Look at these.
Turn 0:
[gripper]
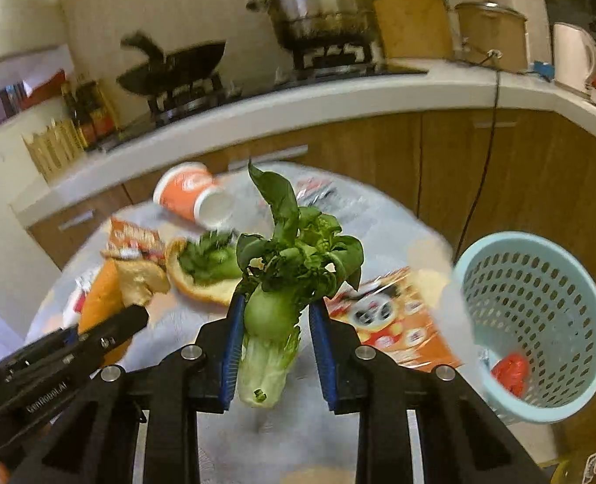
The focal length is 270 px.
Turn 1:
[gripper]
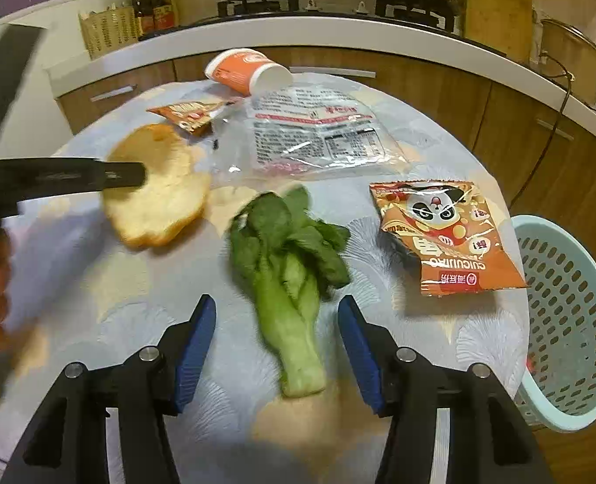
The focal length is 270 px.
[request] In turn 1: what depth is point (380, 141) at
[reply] Point (380, 141) sits about 0.197 metres away.
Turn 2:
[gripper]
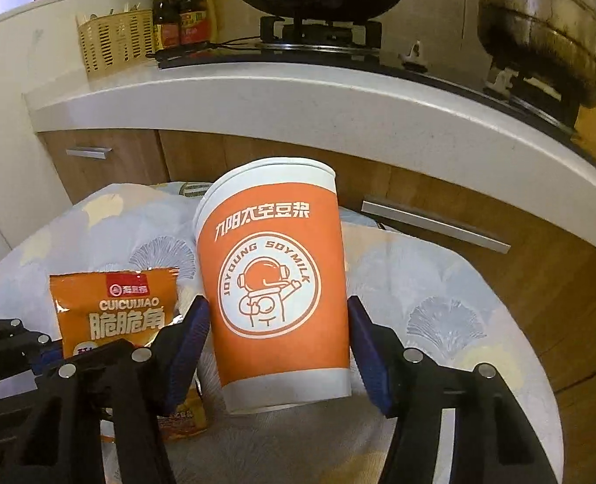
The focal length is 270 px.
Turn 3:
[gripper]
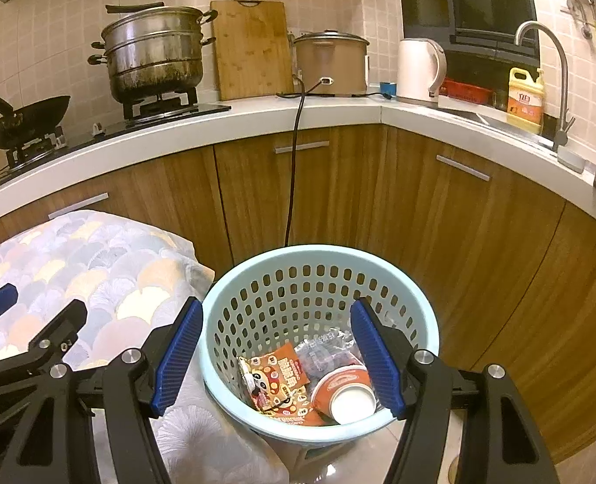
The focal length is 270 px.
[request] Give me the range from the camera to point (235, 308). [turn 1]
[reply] Somewhere near 0.132 metres.
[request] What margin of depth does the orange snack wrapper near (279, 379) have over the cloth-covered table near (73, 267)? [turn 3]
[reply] Estimated 0.083 metres.
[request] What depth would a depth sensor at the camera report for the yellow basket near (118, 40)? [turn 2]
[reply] Around 0.354 metres.
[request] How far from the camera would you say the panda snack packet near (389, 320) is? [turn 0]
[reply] I'd estimate 0.193 metres.
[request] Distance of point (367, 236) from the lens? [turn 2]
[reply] It's about 0.191 metres away.
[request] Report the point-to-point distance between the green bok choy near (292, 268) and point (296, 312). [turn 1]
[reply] Looks like 0.021 metres.
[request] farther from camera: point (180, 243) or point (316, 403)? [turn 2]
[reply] The more distant is point (180, 243).
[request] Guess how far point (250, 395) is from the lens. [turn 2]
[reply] Looks like 0.088 metres.
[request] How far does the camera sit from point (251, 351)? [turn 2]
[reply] I'd say 0.093 metres.
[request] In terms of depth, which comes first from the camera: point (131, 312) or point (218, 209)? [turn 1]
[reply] Point (131, 312) sits closer.
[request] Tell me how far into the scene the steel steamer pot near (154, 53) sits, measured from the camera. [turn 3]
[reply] It's about 0.472 metres away.
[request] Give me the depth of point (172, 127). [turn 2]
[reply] 0.222 metres or so.
